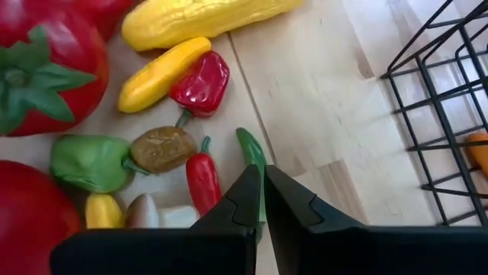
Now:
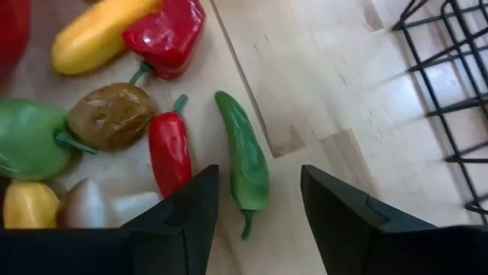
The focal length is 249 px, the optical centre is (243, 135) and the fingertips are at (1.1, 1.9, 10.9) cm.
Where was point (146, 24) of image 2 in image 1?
[188, 82]
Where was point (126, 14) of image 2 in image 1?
[172, 70]
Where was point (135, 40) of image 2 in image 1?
[180, 96]
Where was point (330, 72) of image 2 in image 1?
[328, 113]
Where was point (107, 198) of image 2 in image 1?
[158, 209]
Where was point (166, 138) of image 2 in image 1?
[200, 173]
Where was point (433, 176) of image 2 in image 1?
[410, 201]
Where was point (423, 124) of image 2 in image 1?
[404, 157]
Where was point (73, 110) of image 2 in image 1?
[134, 143]
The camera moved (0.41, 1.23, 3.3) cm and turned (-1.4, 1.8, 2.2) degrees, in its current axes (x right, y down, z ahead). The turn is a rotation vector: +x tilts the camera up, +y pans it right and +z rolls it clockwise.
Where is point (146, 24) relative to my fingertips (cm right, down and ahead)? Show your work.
Match in image 1: (188, 82)
Lens distortion: small
Without the rotation = (188, 82) rotated by (1.4, -1.8, -2.2) degrees = (177, 78)
Parallax in y = 78 - 24 = 54 px
Pixels from centre = 78 - 135 = -57 px
Depth = (focal length × move down - pixels from centre × move ahead) / parallax = (249 × 1.23 - (-57) × 3.3) / 54 = (306.27 - (-188.1)) / 54 = 494.37 / 54 = 9.2 cm
Right of the camera = (x - centre x) × depth / focal length = (146 - 243) × 9.2 / 249 = -3.6 cm
Down from the camera = (y - centre y) × depth / focal length = (24 - 135) × 9.2 / 249 = -4.1 cm
From the fingertips = (right, down, depth) - fingertips = (-3.6, -4.1, 9.2) - (1.1, 1.9, 10.9) = (-4.7, -6.0, -1.7) cm
Is that point where the fingertips would close? no
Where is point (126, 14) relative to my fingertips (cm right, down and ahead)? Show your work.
Match in image 1: (172, 70)
Lens distortion: small
Without the rotation = (172, 70) rotated by (1.4, -1.8, -2.2) degrees = (160, 66)
Parallax in y = 66 - 14 = 52 px
Pixels from centre = 66 - 135 = -69 px
Depth = (focal length × move down - pixels from centre × move ahead) / parallax = (249 × 1.23 - (-69) × 3.3) / 52 = (306.27 - (-227.7)) / 52 = 533.97 / 52 = 10.3 cm
Right of the camera = (x - centre x) × depth / focal length = (126 - 243) × 10.3 / 249 = -4.8 cm
Down from the camera = (y - centre y) × depth / focal length = (14 - 135) × 10.3 / 249 = -5.0 cm
From the fingertips = (right, down, depth) - fingertips = (-4.8, -5.0, 10.3) - (1.1, 1.9, 10.9) = (-5.9, -6.9, -0.6) cm
Is that point where the fingertips would close? no
